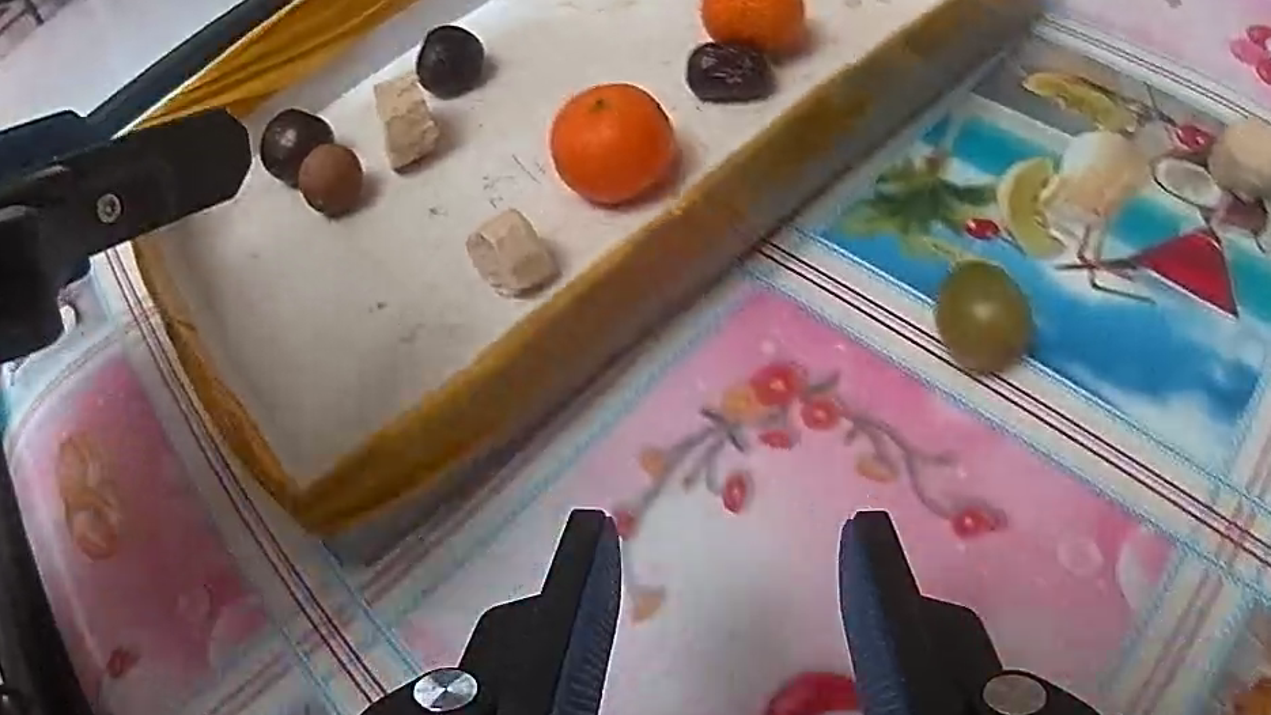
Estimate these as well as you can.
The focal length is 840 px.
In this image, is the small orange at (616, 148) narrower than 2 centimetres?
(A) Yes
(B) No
B
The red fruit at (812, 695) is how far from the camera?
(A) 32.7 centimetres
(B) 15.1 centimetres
B
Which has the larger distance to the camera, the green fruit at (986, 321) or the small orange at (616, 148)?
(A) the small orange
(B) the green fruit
A
